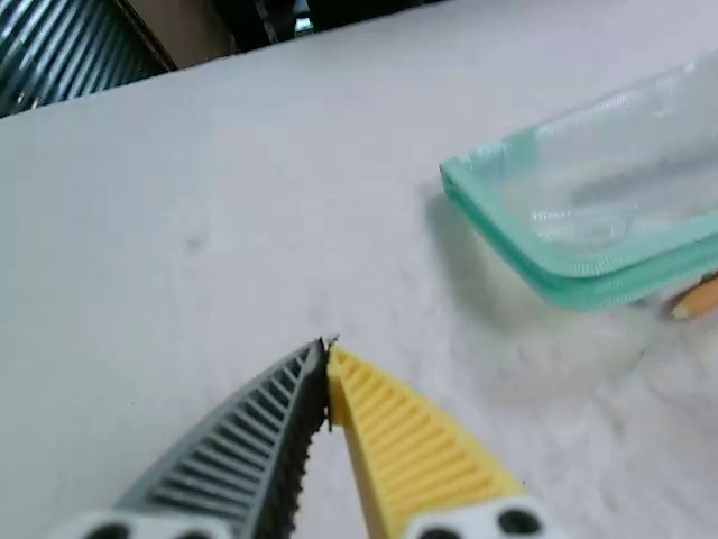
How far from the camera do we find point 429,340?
24.6 cm

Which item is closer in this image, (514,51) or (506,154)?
(506,154)

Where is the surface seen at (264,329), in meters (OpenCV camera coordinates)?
(-0.050, 0.031, 0.272)

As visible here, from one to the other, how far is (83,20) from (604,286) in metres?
1.038

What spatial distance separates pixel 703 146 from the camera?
27.9 centimetres

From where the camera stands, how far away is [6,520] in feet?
0.773

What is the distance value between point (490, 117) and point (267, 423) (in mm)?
283

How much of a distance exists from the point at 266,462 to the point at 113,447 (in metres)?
0.192

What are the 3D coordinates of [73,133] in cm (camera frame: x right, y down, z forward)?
(-24.2, -11.8, 43.3)

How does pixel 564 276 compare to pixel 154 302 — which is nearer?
pixel 564 276

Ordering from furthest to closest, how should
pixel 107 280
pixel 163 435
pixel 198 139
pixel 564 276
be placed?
pixel 198 139 > pixel 107 280 > pixel 163 435 > pixel 564 276

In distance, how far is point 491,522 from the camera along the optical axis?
0.250 ft

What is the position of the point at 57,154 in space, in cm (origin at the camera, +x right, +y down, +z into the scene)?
(-24.7, -9.6, 41.8)

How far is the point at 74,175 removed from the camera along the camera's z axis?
1.299 feet

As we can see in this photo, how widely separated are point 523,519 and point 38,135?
1.638ft

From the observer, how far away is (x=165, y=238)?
1.086 ft

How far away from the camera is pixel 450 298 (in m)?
0.259

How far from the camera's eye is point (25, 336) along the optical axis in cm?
30.5

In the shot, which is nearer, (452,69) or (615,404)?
(615,404)

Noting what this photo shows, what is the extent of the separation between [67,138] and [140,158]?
3.62 inches

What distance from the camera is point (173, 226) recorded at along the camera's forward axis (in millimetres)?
337

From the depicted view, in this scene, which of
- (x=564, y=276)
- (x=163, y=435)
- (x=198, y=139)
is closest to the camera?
(x=564, y=276)

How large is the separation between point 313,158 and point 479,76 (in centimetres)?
13.2
